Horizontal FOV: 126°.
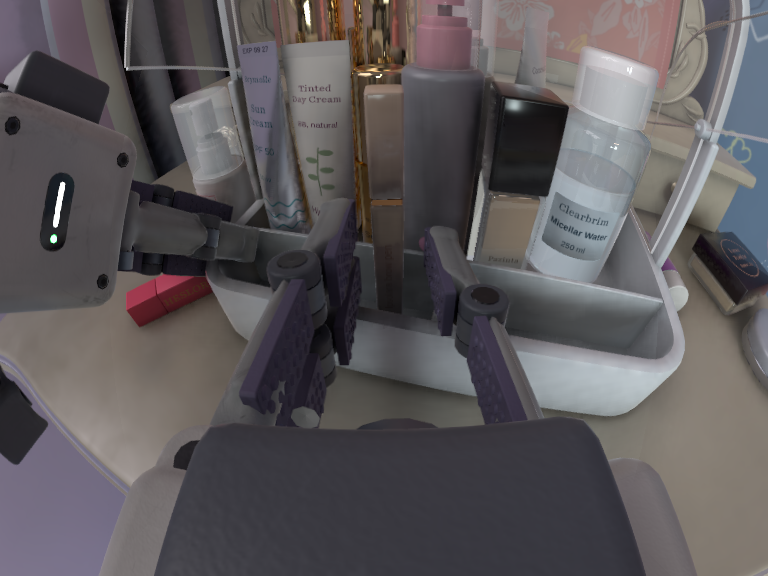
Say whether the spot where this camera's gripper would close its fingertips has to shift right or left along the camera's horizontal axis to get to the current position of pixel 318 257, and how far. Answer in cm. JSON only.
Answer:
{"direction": "left", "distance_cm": 2.1}

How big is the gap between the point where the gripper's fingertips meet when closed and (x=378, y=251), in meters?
0.020

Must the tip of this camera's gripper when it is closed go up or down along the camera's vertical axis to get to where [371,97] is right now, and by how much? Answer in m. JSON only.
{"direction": "up", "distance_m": 0.054}

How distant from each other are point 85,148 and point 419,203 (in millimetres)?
137

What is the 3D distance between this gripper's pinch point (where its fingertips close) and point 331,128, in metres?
0.073

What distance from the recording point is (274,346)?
0.217ft

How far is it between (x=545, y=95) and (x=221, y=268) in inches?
7.19

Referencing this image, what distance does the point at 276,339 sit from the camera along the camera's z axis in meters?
0.068

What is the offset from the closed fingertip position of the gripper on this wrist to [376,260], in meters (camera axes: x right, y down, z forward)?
(-0.006, -0.005, 0.022)

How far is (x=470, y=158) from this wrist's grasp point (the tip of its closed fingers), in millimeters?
63

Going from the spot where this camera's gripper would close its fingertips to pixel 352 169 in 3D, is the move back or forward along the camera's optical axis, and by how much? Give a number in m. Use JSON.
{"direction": "forward", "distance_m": 0.034}

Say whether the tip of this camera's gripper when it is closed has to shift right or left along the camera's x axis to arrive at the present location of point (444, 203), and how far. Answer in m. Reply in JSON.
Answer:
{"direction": "right", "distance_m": 0.025}

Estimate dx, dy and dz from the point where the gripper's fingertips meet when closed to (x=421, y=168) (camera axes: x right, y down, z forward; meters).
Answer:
(0.014, -0.045, 0.015)

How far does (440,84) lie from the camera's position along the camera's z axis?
0.386 feet

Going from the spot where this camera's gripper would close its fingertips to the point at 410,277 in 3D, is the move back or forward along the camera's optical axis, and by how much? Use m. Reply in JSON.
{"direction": "forward", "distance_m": 0.056}

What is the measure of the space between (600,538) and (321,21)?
0.212 meters

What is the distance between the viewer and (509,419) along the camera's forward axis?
0.066 meters

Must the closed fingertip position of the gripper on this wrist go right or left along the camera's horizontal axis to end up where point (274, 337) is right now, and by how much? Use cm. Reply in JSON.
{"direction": "left", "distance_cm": 2.5}

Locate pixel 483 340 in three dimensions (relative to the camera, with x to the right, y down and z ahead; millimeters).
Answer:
(25, 13, 85)

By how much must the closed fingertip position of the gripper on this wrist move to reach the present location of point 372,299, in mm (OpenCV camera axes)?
(-10, 14, 79)
